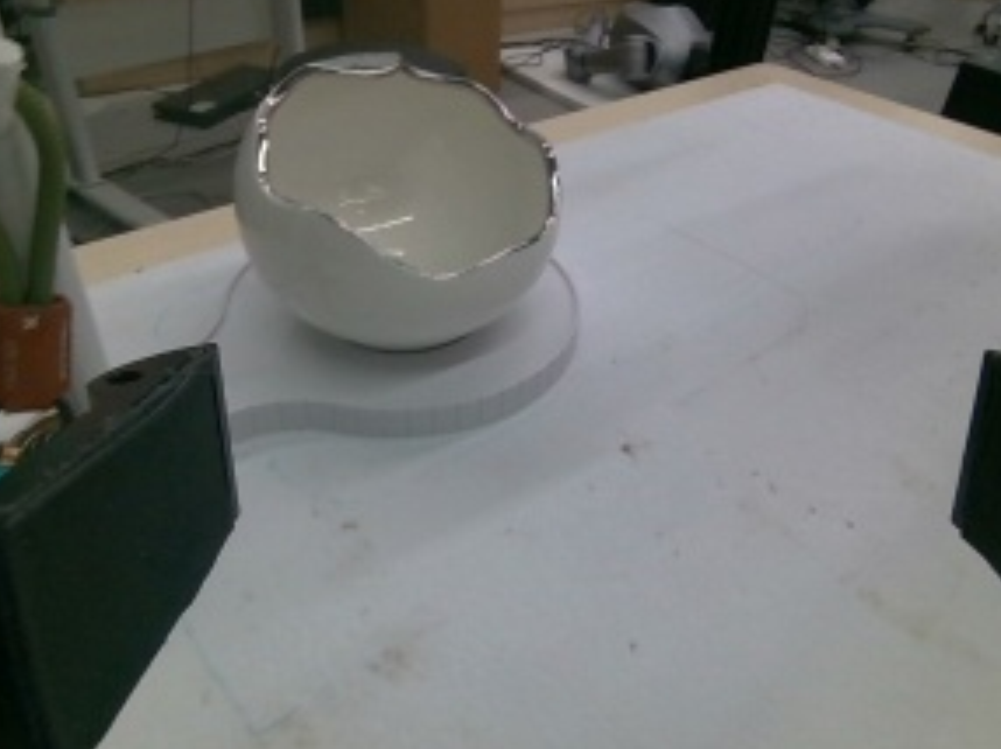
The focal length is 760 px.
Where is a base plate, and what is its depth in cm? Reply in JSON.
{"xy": [512, 376], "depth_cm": 32.7}
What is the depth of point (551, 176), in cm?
33.1
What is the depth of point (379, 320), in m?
0.29
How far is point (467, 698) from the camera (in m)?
0.22
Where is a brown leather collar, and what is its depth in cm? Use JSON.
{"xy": [26, 351], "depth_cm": 21.9}
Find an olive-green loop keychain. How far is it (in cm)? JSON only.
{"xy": [8, 197], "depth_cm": 21.4}
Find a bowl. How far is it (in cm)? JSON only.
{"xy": [397, 215], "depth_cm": 36.6}
